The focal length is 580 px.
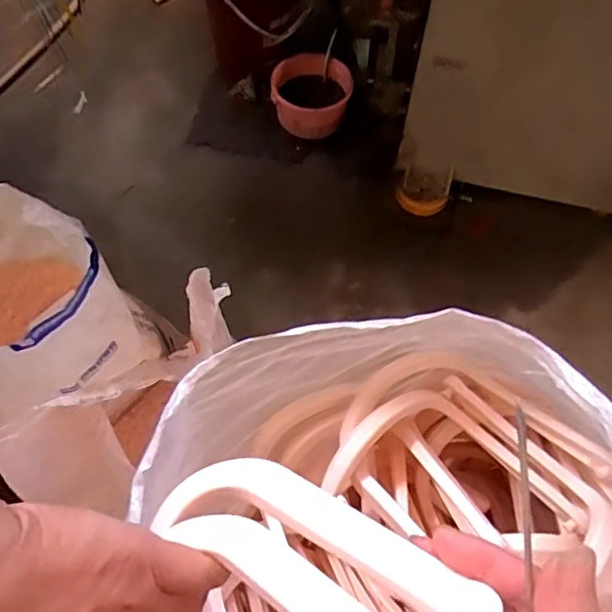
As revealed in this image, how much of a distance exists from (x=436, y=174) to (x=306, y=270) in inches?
15.21

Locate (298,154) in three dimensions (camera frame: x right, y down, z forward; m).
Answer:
(-0.018, -0.378, 1.463)

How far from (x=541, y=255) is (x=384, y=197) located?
398mm

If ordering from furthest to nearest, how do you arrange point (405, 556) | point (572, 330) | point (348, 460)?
point (572, 330), point (348, 460), point (405, 556)

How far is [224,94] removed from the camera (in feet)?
4.64

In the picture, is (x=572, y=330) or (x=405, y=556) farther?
(x=572, y=330)

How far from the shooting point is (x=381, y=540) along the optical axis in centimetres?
26.7

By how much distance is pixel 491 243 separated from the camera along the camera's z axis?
140.8 centimetres

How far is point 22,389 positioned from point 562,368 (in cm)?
61.4

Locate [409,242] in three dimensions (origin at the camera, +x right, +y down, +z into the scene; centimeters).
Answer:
(25.1, -15.4, 141.6)

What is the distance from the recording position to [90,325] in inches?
29.35

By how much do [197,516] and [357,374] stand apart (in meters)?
0.27

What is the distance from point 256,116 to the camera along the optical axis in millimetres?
1429

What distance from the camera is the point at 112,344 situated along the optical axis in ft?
2.57

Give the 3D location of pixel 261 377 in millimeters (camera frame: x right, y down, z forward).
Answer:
(-38, 61, 499)

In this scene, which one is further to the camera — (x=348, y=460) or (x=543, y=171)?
(x=543, y=171)

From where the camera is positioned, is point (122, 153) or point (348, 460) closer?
point (348, 460)

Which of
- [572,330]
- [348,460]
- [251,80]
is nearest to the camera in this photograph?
[348,460]

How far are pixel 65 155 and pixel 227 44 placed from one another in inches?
19.51

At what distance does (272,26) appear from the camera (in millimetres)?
1401

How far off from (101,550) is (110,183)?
131.6 centimetres

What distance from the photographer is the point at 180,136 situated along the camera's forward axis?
4.685 feet

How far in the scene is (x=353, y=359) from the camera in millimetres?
515
